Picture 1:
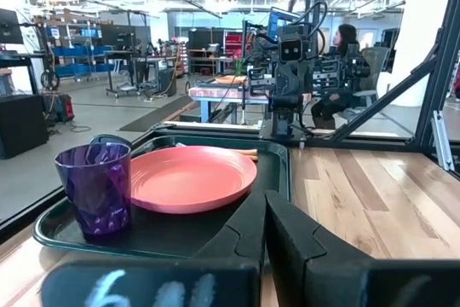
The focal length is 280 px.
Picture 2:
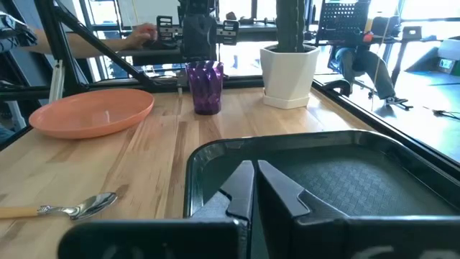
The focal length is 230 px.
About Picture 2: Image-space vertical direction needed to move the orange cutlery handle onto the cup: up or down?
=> Up
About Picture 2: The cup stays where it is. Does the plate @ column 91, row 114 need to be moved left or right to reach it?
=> Right
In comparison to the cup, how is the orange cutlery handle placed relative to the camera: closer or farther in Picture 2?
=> Closer
